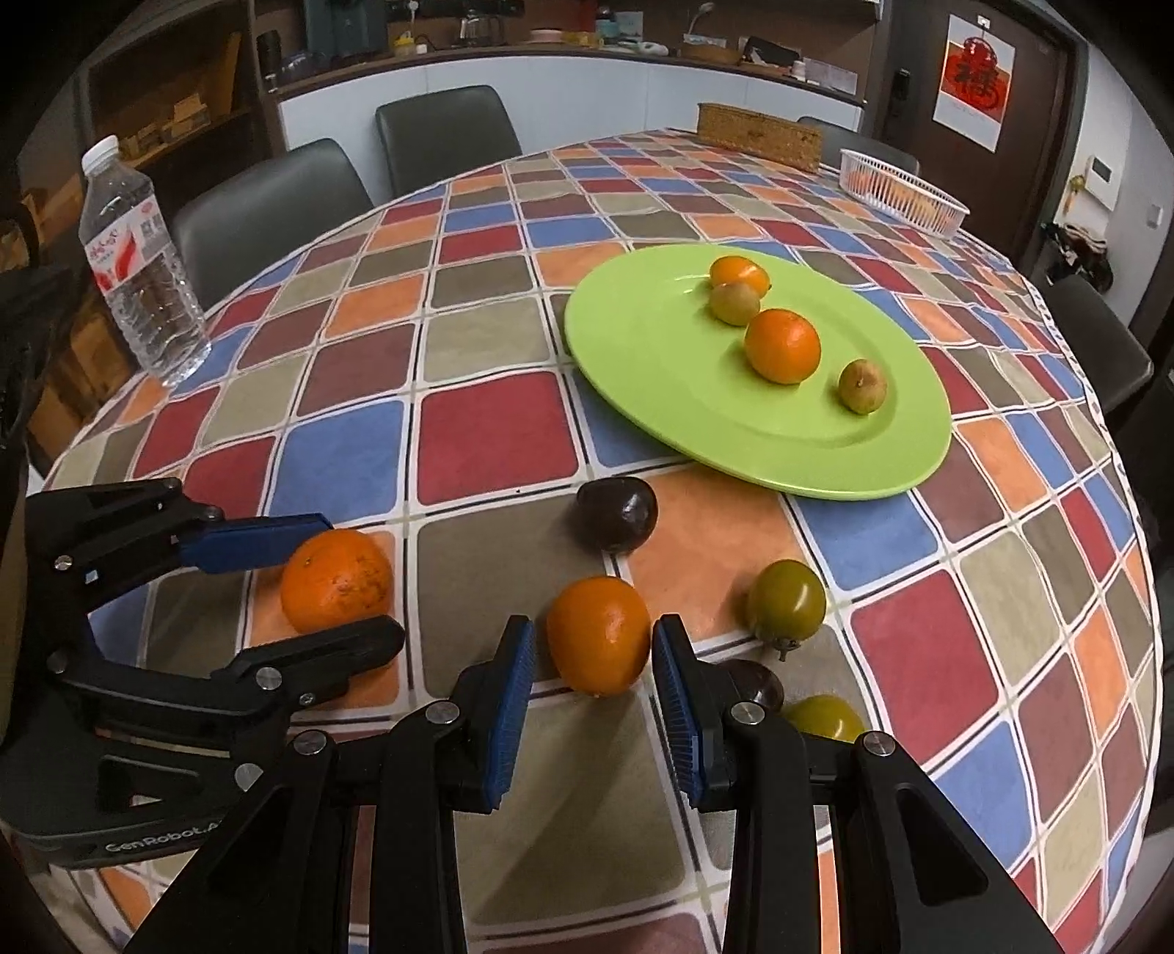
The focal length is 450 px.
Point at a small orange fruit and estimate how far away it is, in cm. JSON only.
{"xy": [596, 624], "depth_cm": 11.6}
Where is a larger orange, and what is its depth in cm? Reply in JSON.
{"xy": [780, 343], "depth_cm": 19.1}
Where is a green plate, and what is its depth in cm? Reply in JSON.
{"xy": [646, 339], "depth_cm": 22.3}
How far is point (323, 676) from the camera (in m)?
0.098
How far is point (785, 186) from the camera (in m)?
0.502
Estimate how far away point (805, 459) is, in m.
0.170
